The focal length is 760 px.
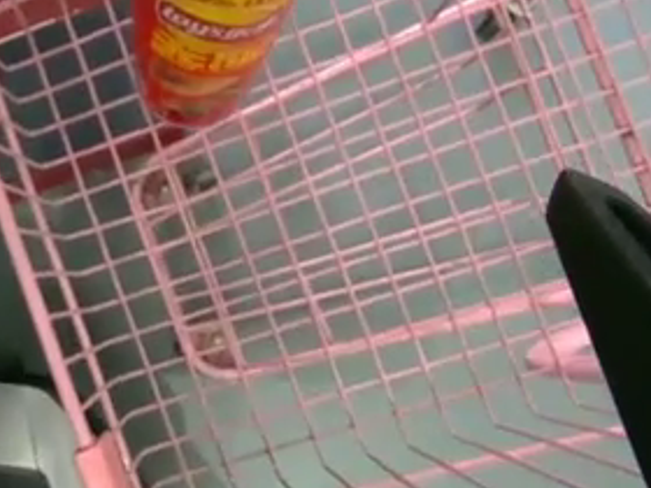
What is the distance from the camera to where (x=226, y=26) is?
262 mm

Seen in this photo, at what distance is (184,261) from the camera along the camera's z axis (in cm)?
103.0

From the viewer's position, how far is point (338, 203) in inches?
41.50

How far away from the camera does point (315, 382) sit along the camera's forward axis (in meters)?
1.076

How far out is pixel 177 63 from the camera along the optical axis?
0.314 meters

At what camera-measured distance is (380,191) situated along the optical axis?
1060mm
